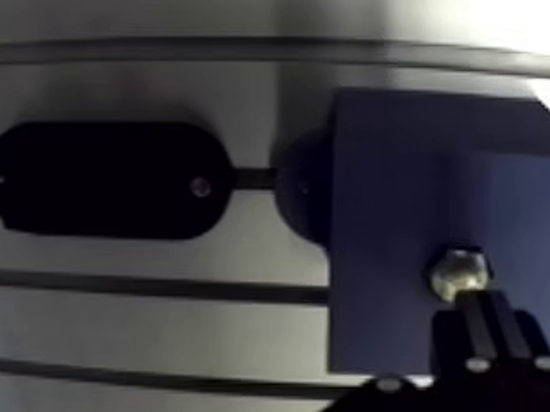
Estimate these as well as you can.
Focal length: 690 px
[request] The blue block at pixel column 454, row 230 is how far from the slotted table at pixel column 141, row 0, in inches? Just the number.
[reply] 5.5
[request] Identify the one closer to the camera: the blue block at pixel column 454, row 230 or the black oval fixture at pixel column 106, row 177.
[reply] blue block
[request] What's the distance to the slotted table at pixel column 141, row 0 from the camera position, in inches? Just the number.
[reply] 9.4
